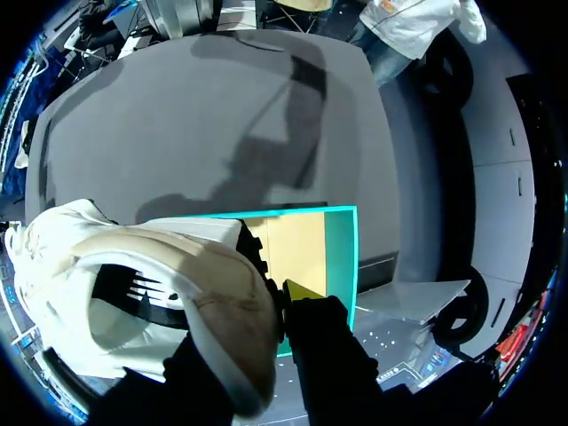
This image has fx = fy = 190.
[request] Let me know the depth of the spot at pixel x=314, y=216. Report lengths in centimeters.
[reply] The depth is 45.2 centimeters.
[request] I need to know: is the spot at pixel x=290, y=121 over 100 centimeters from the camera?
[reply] no
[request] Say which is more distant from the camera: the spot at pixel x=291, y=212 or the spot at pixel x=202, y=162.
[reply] The spot at pixel x=202, y=162 is further away.
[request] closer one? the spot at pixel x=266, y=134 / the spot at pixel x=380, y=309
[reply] It's the spot at pixel x=380, y=309.
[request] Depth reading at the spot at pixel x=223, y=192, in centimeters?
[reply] The camera is 41.7 centimeters from the spot at pixel x=223, y=192.
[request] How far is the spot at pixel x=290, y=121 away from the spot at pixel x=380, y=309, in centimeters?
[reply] Close to 49.1 centimeters.
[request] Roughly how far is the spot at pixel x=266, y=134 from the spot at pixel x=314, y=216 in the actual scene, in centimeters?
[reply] Best guess: 23.1 centimeters.
